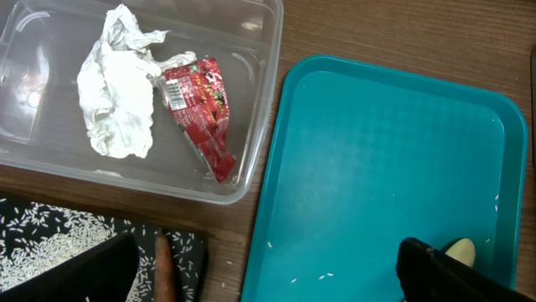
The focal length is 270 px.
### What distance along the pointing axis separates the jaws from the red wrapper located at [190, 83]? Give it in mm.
Something like 226 millimeters.

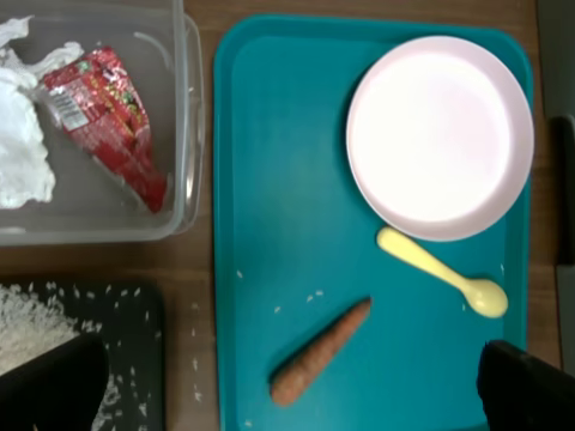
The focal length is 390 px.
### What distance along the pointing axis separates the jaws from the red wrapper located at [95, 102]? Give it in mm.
Something like 245 millimeters.

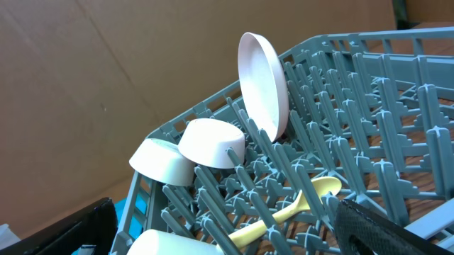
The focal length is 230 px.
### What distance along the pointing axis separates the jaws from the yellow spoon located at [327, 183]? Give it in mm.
Something like 137 millimeters.

